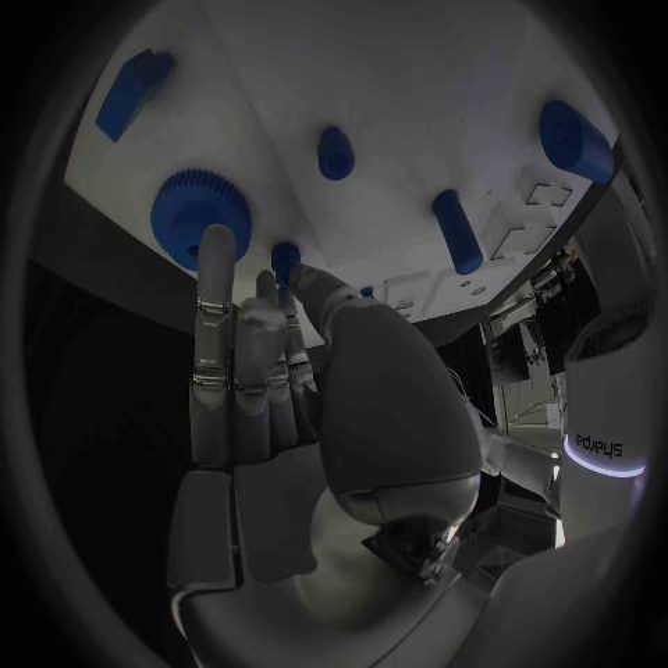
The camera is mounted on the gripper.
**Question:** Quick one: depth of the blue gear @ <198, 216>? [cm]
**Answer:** 7

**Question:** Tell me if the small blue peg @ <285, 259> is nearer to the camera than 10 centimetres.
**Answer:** No.

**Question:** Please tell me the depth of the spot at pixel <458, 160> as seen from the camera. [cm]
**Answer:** 7

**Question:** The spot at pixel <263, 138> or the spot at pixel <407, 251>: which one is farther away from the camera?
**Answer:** spot at pixel <407, 251>

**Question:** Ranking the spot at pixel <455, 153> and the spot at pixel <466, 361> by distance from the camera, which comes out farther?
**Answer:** spot at pixel <466, 361>

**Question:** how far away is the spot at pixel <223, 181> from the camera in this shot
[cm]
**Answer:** 7

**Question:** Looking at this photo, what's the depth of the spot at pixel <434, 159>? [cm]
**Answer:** 7

